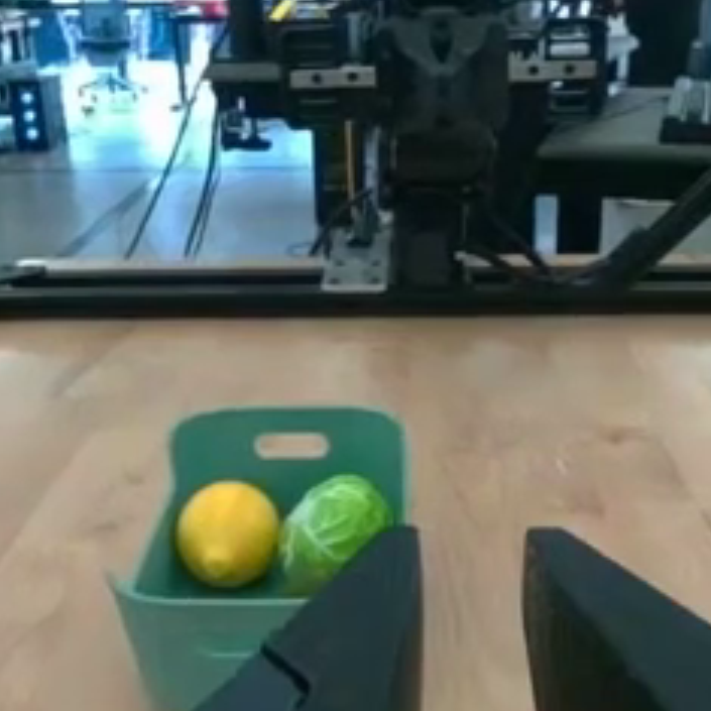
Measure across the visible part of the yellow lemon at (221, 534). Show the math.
Actual size ≈ 4.1 cm
Edge pixels: (176, 534), (279, 534)
Apparent size = 279 - 176 = 103 px
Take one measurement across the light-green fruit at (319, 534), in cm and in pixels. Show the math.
Actual size ≈ 5.0 cm
Edge pixels: (280, 570), (374, 485)
Apparent size = sqrt((374 - 280)^2 + (570 - 485)^2) = 127 px
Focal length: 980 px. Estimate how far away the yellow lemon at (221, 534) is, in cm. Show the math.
Depth = focal length * actual size / apparent size = 980 * 4.1 / 103 = 39.0 cm
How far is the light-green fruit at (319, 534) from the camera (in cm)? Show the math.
Depth = focal length * actual size / apparent size = 980 * 5.0 / 127 = 38.6 cm
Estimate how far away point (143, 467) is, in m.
0.527
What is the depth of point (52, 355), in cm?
68.7
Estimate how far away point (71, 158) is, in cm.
538.4
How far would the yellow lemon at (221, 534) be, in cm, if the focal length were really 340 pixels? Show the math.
Depth = focal length * actual size / apparent size = 340 * 4.1 / 103 = 13.5 cm
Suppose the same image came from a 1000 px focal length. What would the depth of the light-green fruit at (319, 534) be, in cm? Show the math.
Depth = focal length * actual size / apparent size = 1000 * 5.0 / 127 = 39.4 cm
